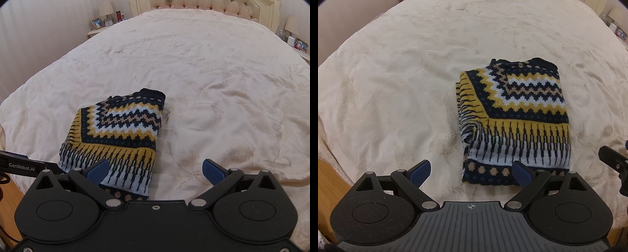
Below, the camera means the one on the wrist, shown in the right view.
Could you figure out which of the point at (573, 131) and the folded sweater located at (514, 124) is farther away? The point at (573, 131).
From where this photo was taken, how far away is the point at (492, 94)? 9.5 inches.
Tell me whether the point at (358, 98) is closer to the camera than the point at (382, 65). Yes.
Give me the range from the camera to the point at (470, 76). 10.1 inches.
